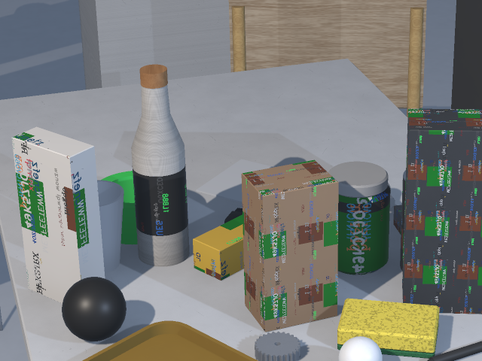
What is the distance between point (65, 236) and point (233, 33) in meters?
1.479

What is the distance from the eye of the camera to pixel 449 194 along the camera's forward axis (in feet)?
4.325

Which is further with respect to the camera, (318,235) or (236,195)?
(236,195)

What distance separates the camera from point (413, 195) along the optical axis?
1322 mm

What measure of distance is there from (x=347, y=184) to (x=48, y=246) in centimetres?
33.1

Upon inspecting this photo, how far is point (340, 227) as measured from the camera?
4.701 ft

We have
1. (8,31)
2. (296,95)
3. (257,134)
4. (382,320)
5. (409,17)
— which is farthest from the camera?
(8,31)

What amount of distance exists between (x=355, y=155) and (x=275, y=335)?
48.4 cm

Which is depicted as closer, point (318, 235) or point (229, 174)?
point (318, 235)

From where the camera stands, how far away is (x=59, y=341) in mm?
1348

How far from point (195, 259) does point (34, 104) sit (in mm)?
578

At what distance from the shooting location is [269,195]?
1.288 m

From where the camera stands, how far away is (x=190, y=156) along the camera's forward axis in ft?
5.783

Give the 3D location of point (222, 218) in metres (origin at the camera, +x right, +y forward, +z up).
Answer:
(-0.023, 1.593, -0.047)

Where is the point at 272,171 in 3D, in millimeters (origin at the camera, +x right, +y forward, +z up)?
(32, 1336, 9)

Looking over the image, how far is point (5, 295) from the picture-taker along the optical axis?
130.23 inches

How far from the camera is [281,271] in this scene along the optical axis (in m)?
1.330
